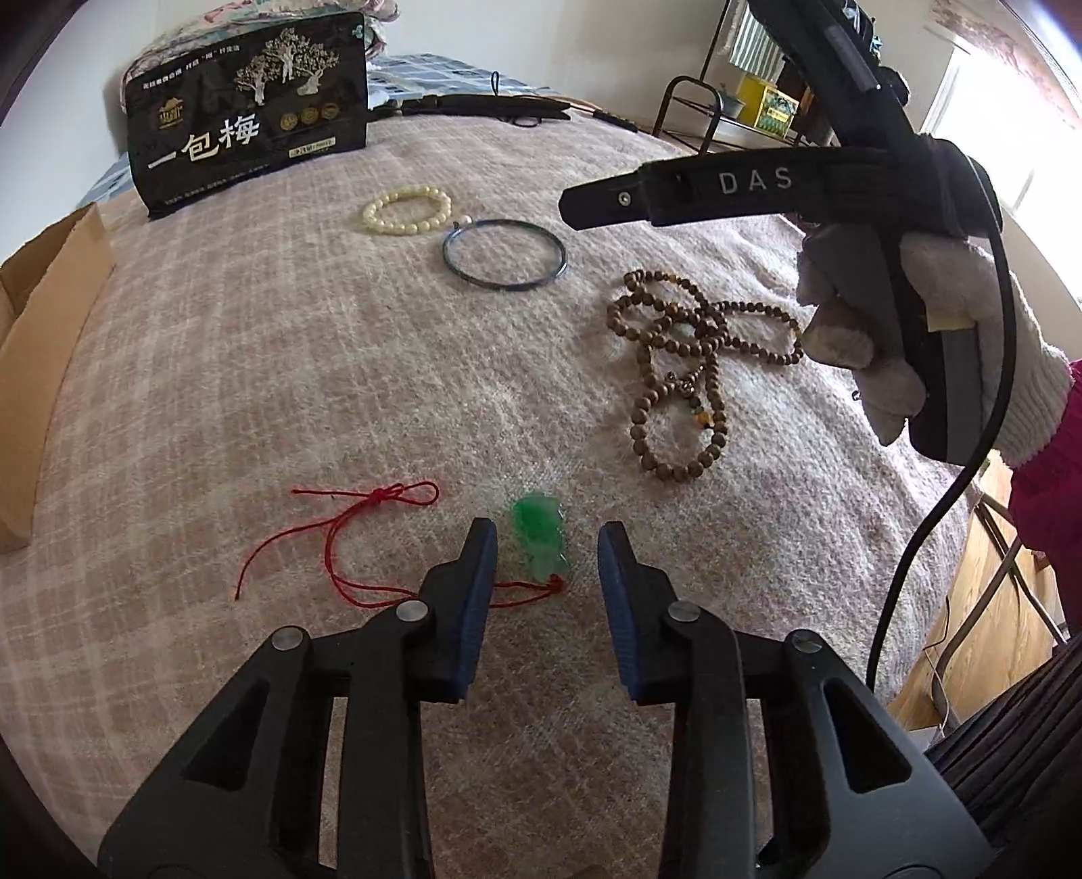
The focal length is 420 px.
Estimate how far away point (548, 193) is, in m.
0.28
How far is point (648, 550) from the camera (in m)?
0.14
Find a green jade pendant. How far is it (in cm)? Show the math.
Location: (539, 517)
Opposite edges: (520, 542), (562, 532)
Size in the image = sqrt((562 - 520)^2 + (542 - 532)^2) = 43 px
True size ≈ 1.4 cm
Depth = focal length * true size / size in the image = 420 * 1.4 / 43 = 13.7 cm
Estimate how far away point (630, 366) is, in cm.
18.6
